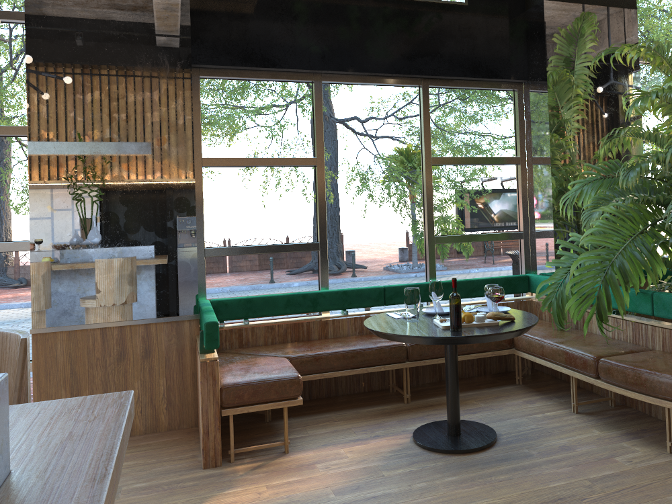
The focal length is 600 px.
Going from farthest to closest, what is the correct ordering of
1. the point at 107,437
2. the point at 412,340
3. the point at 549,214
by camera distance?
the point at 549,214, the point at 412,340, the point at 107,437

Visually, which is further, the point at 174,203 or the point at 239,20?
the point at 239,20

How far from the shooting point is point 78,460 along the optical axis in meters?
1.02

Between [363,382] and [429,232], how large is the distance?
1.38m

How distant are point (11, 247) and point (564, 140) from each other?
14.5ft

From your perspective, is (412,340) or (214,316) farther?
(214,316)

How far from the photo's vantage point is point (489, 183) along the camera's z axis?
5.38 meters

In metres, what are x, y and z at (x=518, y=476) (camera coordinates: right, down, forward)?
(0.98, 1.20, 3.23)

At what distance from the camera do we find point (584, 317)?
4577 millimetres

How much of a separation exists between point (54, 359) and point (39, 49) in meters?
2.04

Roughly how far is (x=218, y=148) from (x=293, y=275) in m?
1.19

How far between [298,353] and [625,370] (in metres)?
2.17

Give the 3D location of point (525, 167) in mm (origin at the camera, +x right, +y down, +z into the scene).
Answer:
(1762, -783, 5396)

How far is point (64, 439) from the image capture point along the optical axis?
112cm

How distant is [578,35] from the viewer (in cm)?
505

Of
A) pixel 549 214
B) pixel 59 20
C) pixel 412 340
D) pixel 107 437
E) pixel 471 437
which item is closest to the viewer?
pixel 107 437

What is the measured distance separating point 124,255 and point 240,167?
1129 millimetres

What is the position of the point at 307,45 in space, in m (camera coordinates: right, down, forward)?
(-0.24, -1.67, 4.75)

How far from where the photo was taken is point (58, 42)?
405 cm

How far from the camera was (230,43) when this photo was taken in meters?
4.61

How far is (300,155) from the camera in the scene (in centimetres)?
493

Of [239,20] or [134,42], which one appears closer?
[134,42]

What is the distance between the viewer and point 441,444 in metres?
3.68
